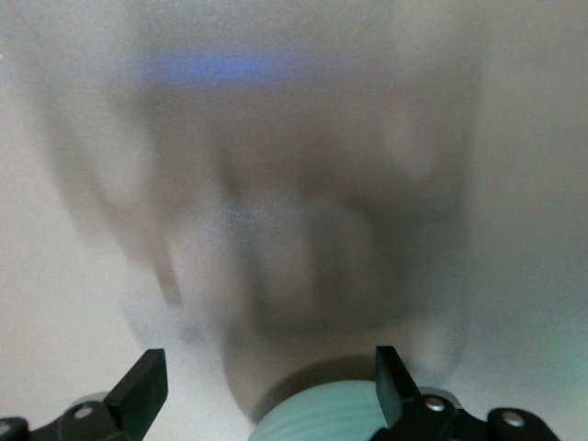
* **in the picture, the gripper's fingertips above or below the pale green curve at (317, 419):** above
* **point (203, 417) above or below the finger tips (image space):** below
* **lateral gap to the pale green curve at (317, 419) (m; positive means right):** +0.021
